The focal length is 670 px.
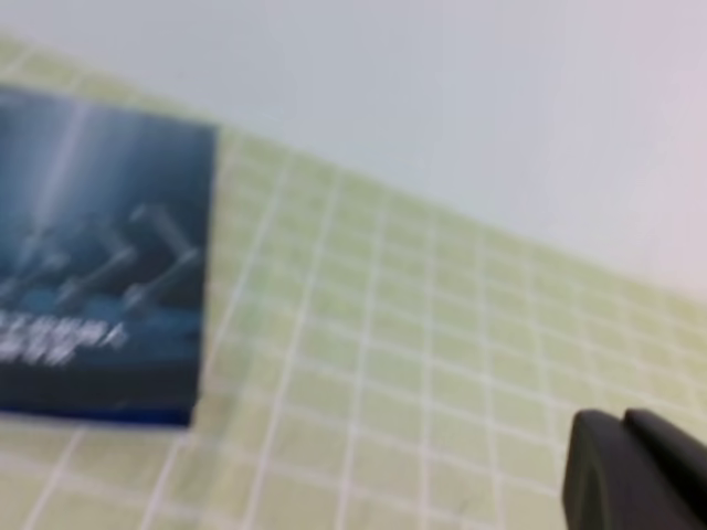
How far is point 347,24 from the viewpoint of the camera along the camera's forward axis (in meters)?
0.540

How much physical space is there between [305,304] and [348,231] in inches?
4.20

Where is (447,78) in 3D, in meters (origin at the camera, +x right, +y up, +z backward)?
(0.088, 0.170, -0.559)

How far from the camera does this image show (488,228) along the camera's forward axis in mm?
639

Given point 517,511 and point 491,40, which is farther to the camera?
point 491,40

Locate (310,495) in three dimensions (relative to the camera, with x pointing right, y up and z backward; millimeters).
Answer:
(-17, -112, -358)

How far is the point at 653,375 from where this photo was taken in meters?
0.557

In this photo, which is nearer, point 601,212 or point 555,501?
point 555,501

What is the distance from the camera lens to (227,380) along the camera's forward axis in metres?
0.393

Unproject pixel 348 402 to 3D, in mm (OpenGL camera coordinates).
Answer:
(4, -73, -415)

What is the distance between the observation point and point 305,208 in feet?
1.816

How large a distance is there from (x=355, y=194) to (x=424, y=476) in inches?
11.05

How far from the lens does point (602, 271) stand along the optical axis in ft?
2.161

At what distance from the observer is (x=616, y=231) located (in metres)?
0.633

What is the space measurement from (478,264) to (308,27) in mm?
243

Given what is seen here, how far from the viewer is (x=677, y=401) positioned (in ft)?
1.786

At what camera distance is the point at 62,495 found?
311 millimetres

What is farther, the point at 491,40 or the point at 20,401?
the point at 491,40

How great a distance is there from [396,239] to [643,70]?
0.780ft

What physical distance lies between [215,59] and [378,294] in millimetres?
244

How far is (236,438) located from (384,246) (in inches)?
9.43
